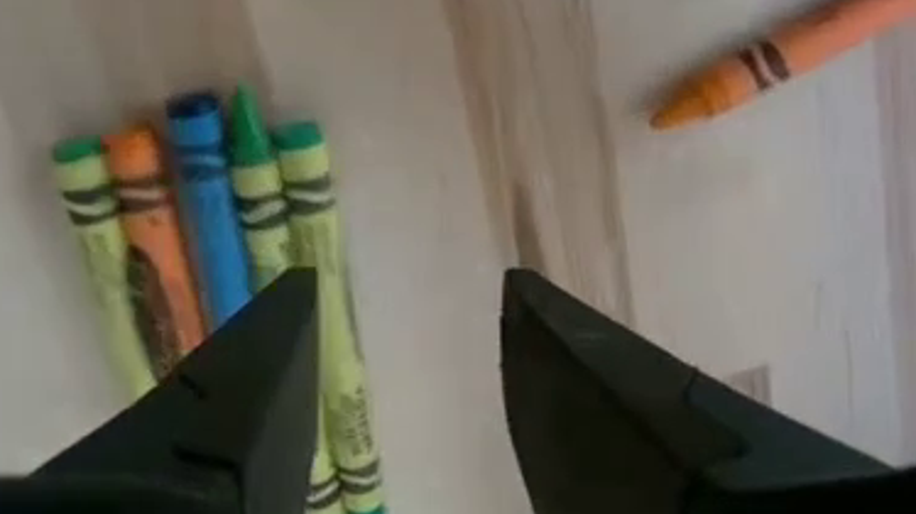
Down or up in the picture: which way must the orange crayon located at 836,28 go to end up at the yellow-green crayon located at 297,138? down
Where is the blue crayon located at 194,113 relative to the orange crayon located at 836,28 in the image, left or right? left
To bring the orange crayon located at 836,28 to the yellow-green crayon located at 297,138, should the robot move it toward the left or the right side of the image? left
